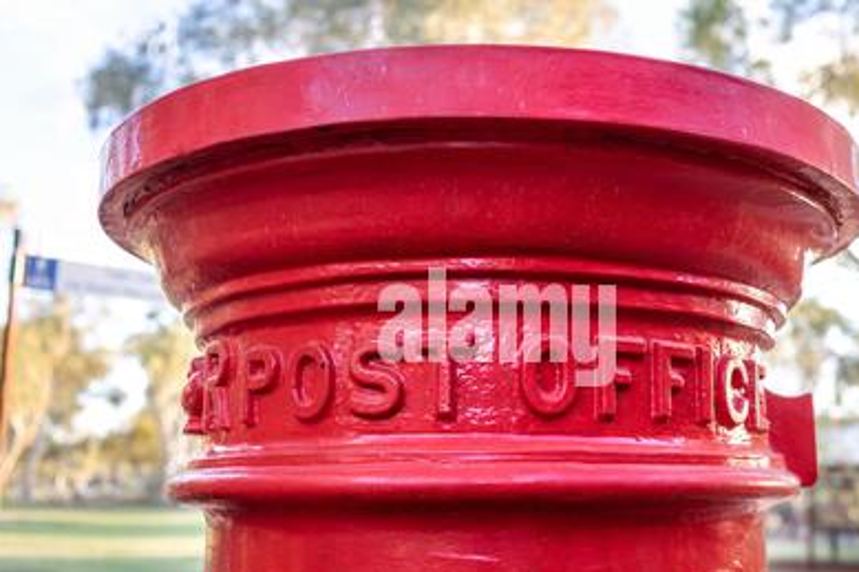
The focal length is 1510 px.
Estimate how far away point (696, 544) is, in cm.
113.2
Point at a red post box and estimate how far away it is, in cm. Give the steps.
Pixel: (486, 431)
Edges: (109, 232), (804, 405)
Size in the image = √((804 − 109)² + (405 − 232)²) = 716 px
Actual size ≈ 51.7 cm
Distance = focal length × actual size / size in the image = 1510 × 51.7 / 716 = 109.0 cm
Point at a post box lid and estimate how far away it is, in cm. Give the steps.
Pixel: (484, 98)
Edges: (113, 131), (849, 138)
Size in the image = √((849 − 113)² + (138 − 131)²) = 736 px
Actual size ≈ 51.2 cm
Distance = focal length × actual size / size in the image = 1510 × 51.2 / 736 = 105.0 cm
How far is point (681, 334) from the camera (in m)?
1.143
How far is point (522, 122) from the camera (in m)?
1.027
